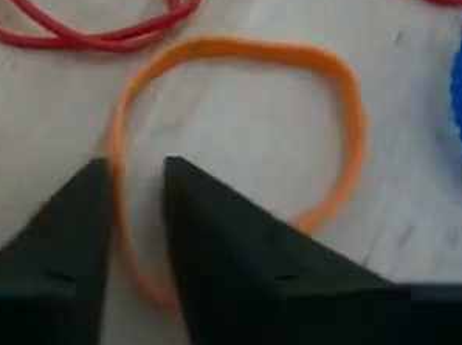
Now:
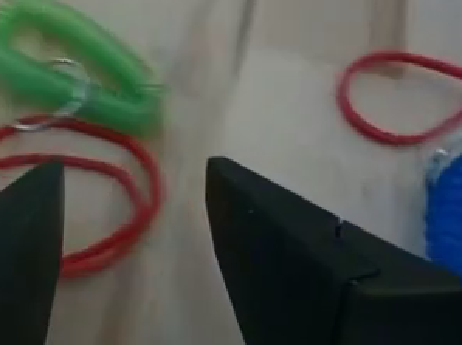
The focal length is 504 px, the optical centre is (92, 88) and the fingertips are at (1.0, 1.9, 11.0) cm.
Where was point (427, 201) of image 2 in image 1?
[457, 54]
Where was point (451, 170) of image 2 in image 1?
out of view
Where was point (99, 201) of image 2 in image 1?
out of view
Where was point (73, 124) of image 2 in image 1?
out of view
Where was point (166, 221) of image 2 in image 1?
[201, 21]
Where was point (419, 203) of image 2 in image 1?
[450, 57]
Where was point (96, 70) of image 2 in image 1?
out of view
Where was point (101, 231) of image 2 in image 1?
[135, 18]
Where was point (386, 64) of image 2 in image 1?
out of view
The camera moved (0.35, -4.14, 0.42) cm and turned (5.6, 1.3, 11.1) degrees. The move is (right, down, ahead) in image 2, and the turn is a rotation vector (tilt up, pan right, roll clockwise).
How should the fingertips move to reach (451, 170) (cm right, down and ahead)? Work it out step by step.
Match in image 1: out of view, so can't triangulate
Depth by eye ≈ 11.4 cm
Right of the camera = (x − centre x) × depth ÷ focal length = (451 − 92) × 11.4 ÷ 504 = 8.1 cm
Down from the camera = (y − centre y) × depth ÷ focal length = (170 − 88) × 11.4 ÷ 504 = 1.9 cm
From the fingertips = (right, down, depth) − fingertips = (8.1, 1.9, 11.4) − (1.0, 1.9, 11.0) = (7.1, 0.0, 0.4) cm
Between the fingers? no
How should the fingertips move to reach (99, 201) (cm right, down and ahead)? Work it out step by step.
Match in image 1: out of view, so can't triangulate
Depth by eye ≈ 12.9 cm
Right of the camera = (x − centre x) × depth ÷ focal length = (99 − 92) × 12.9 ÷ 504 = 0.2 cm
Down from the camera = (y − centre y) × depth ÷ focal length = (201 − 88) × 12.9 ÷ 504 = 2.9 cm
From the fingertips = (right, down, depth) − fingertips = (0.2, 2.9, 12.9) − (1.0, 1.9, 11.0) = (-0.8, 1.0, 1.9) cm
Between the fingers? maybe
